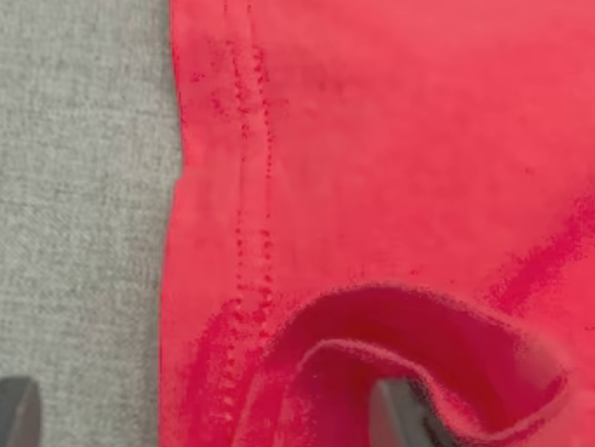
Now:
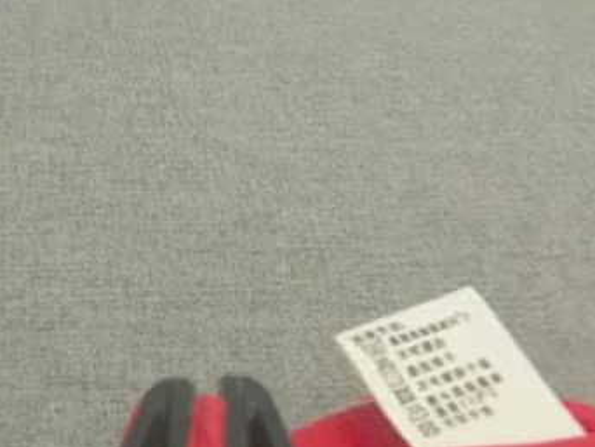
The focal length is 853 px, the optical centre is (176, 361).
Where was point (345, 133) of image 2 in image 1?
out of view
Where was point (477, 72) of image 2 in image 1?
out of view
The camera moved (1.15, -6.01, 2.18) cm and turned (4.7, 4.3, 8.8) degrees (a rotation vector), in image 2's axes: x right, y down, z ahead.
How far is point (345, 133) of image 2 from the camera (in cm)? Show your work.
Same point in image 1: out of view, so can't triangulate
Depth ~ 24.5 cm
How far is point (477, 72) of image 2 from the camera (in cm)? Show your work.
Same point in image 1: out of view, so can't triangulate
Depth ~ 28.2 cm
